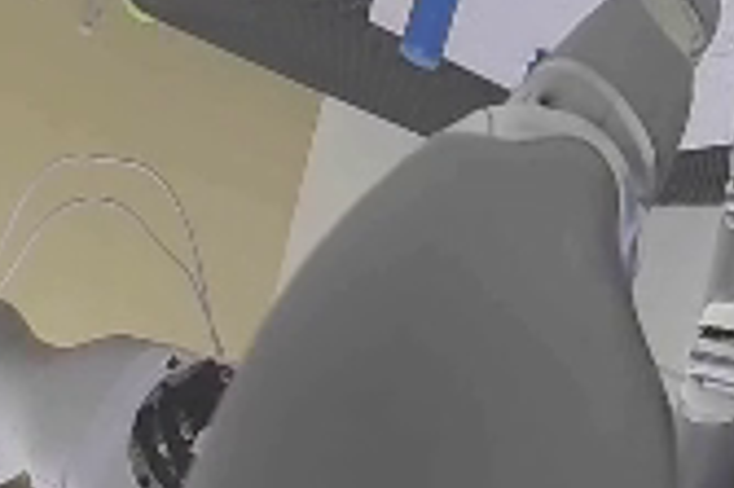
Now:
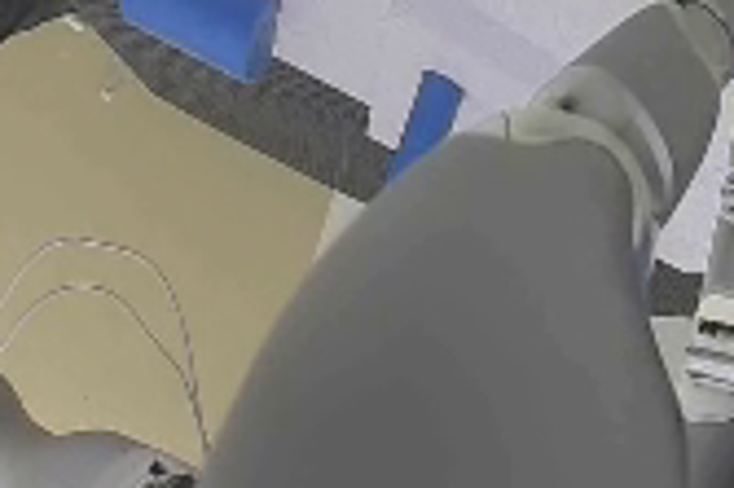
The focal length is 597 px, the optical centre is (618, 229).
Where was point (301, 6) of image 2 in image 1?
out of view
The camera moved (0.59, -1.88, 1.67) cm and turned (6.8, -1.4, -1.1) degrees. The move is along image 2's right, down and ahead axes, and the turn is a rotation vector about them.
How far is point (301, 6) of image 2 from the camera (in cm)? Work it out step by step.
Same point in image 1: out of view, so can't triangulate
Estimated depth ≈ 21.7 cm
